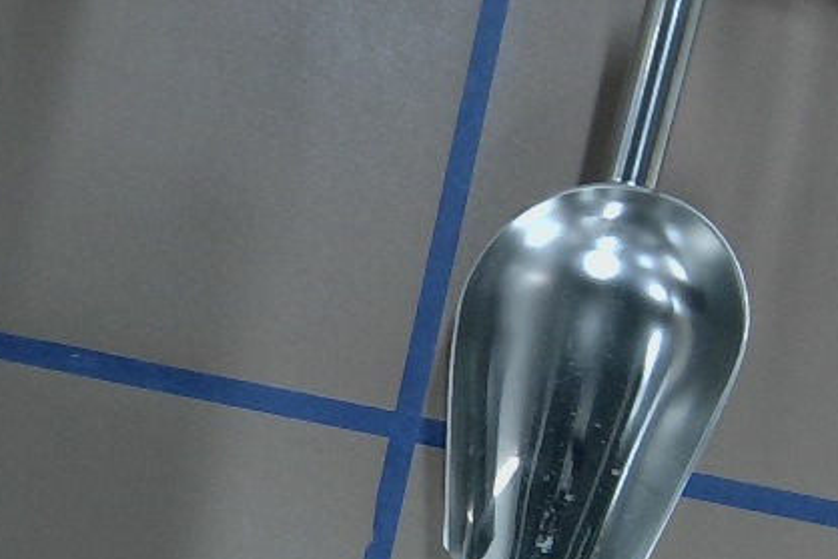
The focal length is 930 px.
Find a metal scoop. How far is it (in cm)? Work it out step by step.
Pixel: (604, 309)
Edge pixels: (533, 207), (747, 308)
Size in pixels = √((747 - 533)² + (308 - 207)²) = 237 px
Real size ≈ 7.9 cm
Depth = focal length · real size / size in pixels = 930 · 7.9 / 237 = 31.0 cm
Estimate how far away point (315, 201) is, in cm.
34.3
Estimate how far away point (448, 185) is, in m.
0.346
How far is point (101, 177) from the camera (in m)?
0.340
